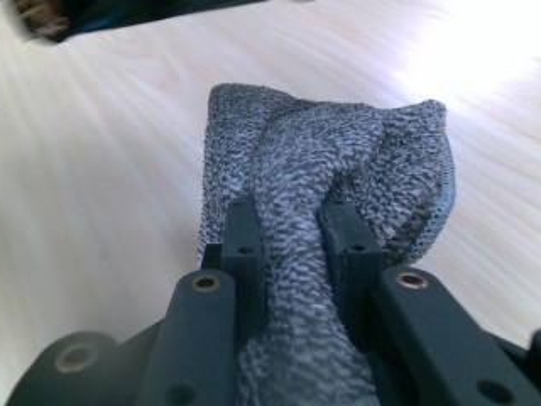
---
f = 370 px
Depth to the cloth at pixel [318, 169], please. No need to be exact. Maybe 10 cm.
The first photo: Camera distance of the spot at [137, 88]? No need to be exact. The depth is 29 cm.
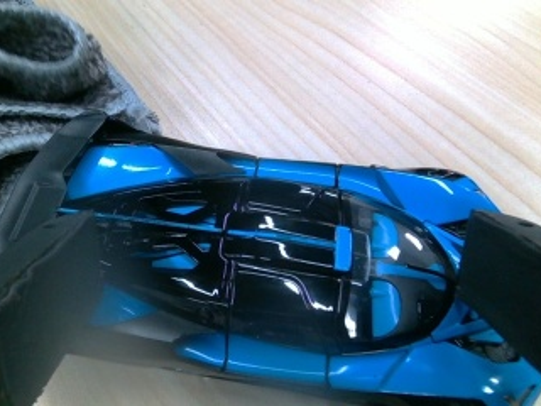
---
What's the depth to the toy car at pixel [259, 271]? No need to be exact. Roughly 9 cm.
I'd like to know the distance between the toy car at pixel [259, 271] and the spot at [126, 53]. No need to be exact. 14 cm
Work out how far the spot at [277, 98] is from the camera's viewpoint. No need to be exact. 16 cm, roughly.
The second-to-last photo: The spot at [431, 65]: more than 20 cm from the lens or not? Yes.
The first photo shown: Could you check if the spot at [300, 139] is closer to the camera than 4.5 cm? No.
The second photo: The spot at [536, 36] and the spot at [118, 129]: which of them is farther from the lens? The more distant is the spot at [536, 36].
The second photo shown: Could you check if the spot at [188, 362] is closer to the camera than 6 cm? No.
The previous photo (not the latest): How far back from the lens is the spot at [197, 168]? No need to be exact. Close to 23 cm.
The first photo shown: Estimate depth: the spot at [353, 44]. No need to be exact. It's roughly 31 cm from the lens.
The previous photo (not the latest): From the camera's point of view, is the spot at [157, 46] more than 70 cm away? No.
